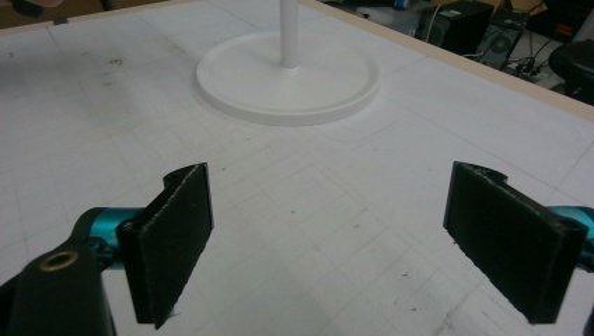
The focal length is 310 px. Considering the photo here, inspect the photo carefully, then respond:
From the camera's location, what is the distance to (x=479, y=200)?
0.279 feet

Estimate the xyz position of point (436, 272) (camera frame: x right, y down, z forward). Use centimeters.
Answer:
(8.3, 6.2, 18.1)

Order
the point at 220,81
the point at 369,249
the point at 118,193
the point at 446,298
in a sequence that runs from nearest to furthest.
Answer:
the point at 446,298 → the point at 369,249 → the point at 118,193 → the point at 220,81

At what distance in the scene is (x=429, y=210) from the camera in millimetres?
214

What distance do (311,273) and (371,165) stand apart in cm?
10.7

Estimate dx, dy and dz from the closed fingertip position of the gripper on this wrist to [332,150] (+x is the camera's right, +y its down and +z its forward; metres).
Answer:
(0.022, -0.021, 0.146)

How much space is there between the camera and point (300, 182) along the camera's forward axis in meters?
0.230

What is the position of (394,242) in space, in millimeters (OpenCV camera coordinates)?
(63, 48, 195)

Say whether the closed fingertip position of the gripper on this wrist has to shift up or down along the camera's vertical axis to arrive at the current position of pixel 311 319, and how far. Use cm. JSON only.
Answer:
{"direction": "down", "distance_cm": 7.3}

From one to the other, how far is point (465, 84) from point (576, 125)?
0.110m

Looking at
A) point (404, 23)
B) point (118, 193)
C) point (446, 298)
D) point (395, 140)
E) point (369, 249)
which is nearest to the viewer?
point (446, 298)

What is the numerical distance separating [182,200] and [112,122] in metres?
0.247

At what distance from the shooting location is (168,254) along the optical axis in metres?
0.074

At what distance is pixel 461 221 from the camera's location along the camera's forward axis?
0.095m

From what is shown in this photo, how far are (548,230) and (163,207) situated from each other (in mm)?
86

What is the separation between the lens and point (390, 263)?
0.603 feet

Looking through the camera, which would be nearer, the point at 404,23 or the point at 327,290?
the point at 327,290

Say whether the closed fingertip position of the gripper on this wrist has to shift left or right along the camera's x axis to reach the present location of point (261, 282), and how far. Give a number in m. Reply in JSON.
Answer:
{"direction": "left", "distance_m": 0.029}

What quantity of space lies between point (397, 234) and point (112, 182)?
0.207 m

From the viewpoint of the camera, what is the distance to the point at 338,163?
0.248 m

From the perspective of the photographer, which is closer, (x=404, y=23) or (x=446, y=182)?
(x=446, y=182)

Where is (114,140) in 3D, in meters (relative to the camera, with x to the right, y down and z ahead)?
(-0.157, -0.023, 0.261)

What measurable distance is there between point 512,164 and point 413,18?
2.665 metres

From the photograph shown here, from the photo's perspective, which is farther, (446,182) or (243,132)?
(243,132)

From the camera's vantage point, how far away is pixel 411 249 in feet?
0.627

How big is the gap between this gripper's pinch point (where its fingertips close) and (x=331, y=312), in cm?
8.7

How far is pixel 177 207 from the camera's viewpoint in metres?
0.079
